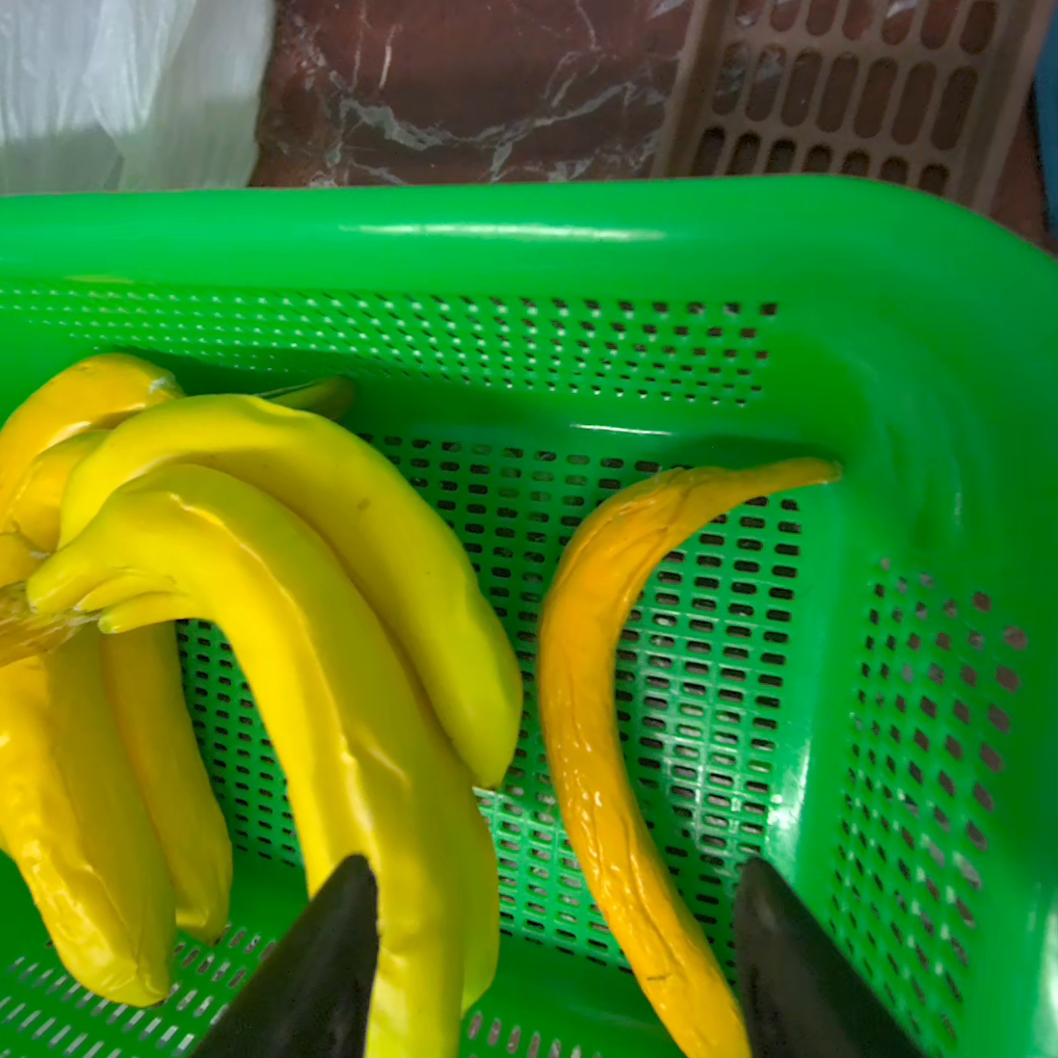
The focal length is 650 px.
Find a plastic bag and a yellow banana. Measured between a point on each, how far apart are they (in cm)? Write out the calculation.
Plastic bag: at (91, 44), depth ≈ 26.8 cm
Yellow banana: at (194, 546), depth ≈ 15.8 cm
Difference across the image ≈ 21.5 cm
Depth difference = 26.8 − 15.8 = 11.0 cm
Distance = √(difference across the image² + depth difference²) = √(21.5² + 11.0²) = 24.2 cm
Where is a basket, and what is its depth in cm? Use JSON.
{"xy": [907, 647], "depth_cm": 16.1}
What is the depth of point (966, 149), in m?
0.184
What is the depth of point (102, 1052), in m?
0.218
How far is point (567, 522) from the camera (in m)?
0.228
